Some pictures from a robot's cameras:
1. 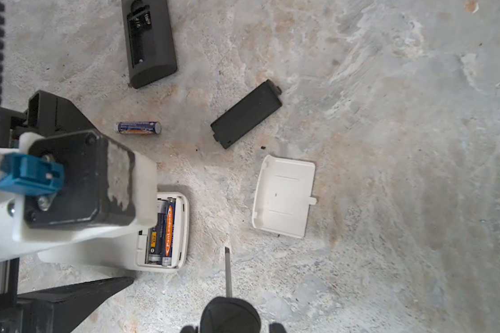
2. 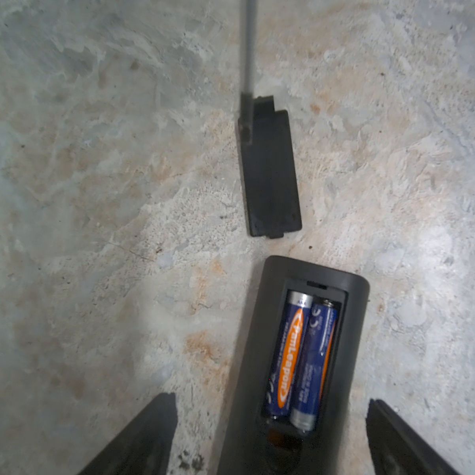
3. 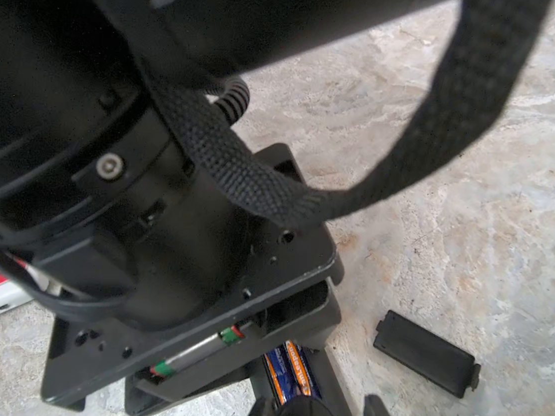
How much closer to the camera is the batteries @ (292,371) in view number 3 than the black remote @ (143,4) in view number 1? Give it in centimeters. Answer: 8.8 cm.
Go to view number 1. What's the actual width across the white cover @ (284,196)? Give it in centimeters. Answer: 4.3 cm.
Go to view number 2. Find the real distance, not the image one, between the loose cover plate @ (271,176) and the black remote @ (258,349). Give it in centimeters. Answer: 7.1 cm.
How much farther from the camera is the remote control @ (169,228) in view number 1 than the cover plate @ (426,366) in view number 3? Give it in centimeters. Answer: 3.1 cm.
